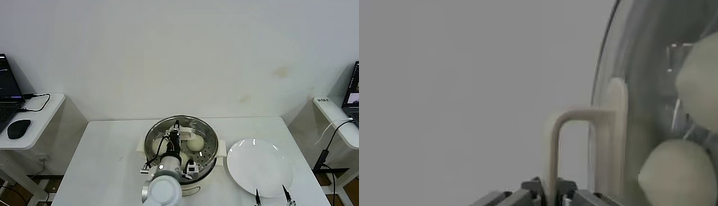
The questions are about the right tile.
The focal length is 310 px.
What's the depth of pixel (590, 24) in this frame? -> 52.5 centimeters.
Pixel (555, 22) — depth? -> I'd say 52.2 centimeters.
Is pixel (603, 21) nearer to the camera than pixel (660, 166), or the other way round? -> Looks like pixel (660, 166).
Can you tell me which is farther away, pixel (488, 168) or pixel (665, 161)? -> Pixel (488, 168) is further away.
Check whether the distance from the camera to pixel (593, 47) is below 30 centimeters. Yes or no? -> no
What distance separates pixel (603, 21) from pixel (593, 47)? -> That's roughly 4.9 centimeters.
